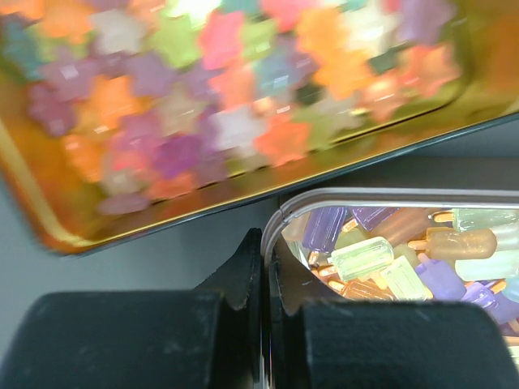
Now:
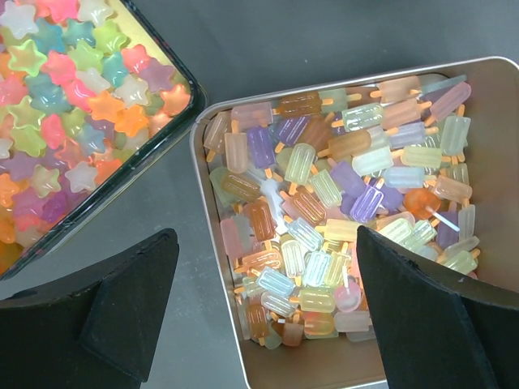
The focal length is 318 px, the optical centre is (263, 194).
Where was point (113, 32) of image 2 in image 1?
out of view
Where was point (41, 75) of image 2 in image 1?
out of view
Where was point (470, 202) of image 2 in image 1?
out of view
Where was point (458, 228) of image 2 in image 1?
out of view
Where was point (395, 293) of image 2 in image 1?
on the gripper
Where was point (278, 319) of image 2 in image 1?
hidden
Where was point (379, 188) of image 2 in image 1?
out of view
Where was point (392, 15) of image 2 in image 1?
out of view
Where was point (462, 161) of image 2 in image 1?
out of view
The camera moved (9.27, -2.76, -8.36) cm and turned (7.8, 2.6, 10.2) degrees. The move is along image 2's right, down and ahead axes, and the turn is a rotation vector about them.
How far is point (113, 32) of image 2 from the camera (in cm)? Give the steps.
Same point in image 1: out of view, so can't triangulate
Depth by eye ≈ 19.7 cm
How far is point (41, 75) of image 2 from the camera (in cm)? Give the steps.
Same point in image 1: out of view, so can't triangulate
Depth by eye ≈ 19.8 cm
